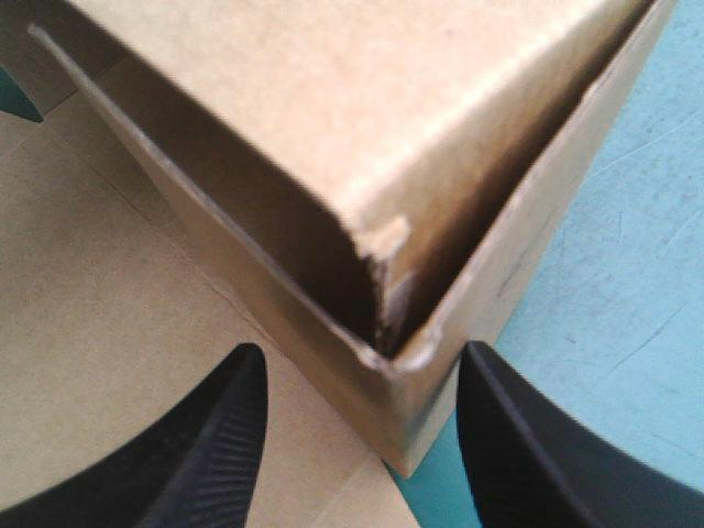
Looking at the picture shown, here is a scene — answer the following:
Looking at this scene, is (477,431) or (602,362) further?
(602,362)

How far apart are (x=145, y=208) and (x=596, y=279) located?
0.233 m

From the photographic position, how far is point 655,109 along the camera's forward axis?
0.287 meters

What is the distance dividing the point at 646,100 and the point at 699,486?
0.187 metres

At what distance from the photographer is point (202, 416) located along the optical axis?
0.287 feet

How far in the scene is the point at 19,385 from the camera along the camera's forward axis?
0.265 meters

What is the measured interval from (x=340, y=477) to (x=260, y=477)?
3.5 cm

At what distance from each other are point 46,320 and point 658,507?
0.285 meters

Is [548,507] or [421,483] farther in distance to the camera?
[421,483]

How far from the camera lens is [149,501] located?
64 mm

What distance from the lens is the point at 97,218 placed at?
0.296 m

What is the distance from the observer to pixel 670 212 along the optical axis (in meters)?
0.265

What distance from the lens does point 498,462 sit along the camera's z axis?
0.092 metres

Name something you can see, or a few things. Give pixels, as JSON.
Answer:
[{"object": "box", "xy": [275, 88]}]

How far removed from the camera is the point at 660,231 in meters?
0.262

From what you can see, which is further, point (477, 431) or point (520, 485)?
point (477, 431)

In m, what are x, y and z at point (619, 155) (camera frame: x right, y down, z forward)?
(0.137, -0.042, 0.280)

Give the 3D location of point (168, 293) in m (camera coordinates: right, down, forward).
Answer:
(-0.092, 0.028, 0.276)
